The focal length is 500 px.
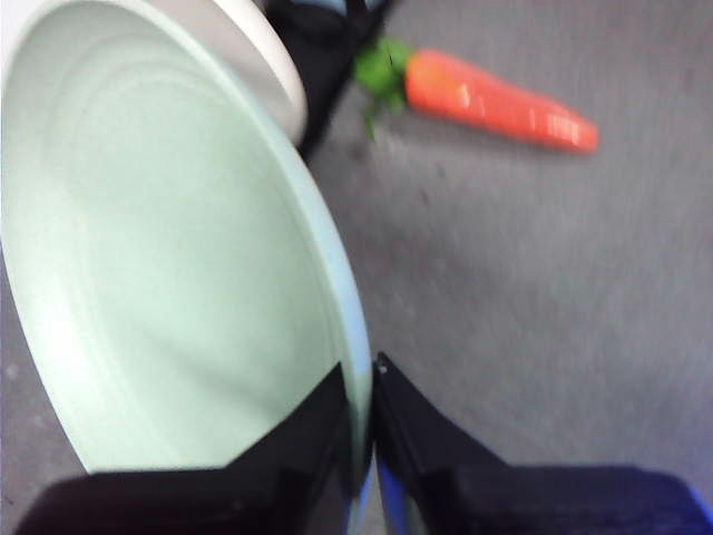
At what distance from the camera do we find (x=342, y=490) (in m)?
0.099

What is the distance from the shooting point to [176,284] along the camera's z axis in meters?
0.181

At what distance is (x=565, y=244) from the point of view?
32.9 cm

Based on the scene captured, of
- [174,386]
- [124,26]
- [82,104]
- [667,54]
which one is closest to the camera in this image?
[124,26]

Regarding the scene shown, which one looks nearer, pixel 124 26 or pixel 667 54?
pixel 124 26

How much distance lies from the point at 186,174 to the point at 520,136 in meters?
0.258

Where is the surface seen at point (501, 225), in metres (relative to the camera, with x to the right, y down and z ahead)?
(0.094, -0.029, 0.349)

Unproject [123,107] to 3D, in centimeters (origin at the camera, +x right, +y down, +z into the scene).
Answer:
(-7.8, -5.2, 16.3)

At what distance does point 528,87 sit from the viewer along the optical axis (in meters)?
0.368

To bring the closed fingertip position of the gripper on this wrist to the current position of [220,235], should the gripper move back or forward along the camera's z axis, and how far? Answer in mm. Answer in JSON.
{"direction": "forward", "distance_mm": 25}

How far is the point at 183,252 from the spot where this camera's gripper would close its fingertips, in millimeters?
81

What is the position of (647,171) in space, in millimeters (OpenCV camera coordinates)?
(178, -61, 321)

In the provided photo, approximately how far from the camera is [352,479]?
11.0 cm

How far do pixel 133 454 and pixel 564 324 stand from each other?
248 mm

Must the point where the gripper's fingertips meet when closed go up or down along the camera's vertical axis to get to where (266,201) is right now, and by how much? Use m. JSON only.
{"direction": "up", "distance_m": 0.045}

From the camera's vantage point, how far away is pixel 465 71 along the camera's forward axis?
14.06 inches

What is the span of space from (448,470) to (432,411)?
0.039 metres

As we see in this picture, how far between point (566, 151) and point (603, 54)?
7.5cm

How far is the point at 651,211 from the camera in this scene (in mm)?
314

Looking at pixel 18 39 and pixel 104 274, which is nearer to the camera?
pixel 18 39

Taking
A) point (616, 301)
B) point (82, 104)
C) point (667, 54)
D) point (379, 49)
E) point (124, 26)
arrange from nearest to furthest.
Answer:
point (124, 26) < point (82, 104) < point (616, 301) < point (667, 54) < point (379, 49)

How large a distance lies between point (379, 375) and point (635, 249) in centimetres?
25.8

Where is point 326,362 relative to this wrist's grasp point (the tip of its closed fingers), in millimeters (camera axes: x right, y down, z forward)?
(-10, -1, 6)

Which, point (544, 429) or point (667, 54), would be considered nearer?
point (544, 429)

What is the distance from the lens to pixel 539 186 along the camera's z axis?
0.345 metres

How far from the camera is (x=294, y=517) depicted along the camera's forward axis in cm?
6.4

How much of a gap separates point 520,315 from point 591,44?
200 millimetres
